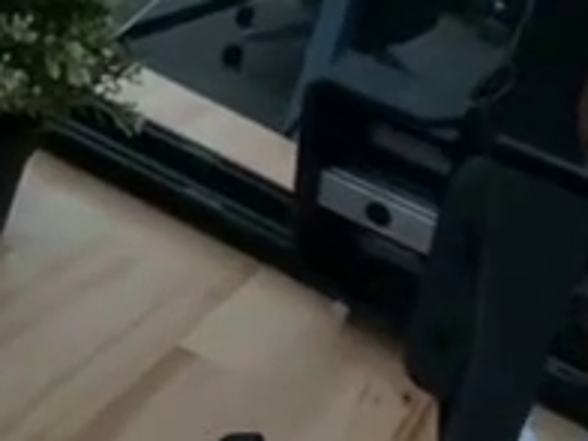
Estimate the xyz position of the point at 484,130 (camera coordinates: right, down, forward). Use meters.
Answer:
(0.039, -0.018, 0.195)

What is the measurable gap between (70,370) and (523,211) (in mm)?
391

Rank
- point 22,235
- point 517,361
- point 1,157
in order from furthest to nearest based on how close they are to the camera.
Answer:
point 22,235 → point 1,157 → point 517,361

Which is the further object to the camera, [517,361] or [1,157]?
[1,157]

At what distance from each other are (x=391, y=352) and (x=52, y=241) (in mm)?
219

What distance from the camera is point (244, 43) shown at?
324.1 cm

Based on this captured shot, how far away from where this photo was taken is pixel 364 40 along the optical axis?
2.570 metres

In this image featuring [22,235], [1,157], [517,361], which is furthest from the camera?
[22,235]

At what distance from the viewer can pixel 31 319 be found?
553 mm

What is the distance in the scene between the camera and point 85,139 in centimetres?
71.5

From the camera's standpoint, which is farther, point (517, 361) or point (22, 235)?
point (22, 235)

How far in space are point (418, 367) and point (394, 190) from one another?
0.128 ft

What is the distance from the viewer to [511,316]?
166mm

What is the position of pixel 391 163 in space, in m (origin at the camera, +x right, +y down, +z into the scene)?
(0.022, -0.012, 0.214)

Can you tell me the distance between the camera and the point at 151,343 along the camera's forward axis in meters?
0.564

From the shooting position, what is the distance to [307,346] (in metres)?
0.602

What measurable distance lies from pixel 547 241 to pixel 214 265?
0.488 m

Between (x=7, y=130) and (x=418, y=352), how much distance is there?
0.388 metres

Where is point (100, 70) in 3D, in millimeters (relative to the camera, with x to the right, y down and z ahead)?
(-95, -75, 524)

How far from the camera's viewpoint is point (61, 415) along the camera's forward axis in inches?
19.47

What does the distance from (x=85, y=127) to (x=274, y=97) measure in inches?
89.78

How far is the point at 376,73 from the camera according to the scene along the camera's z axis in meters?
0.210
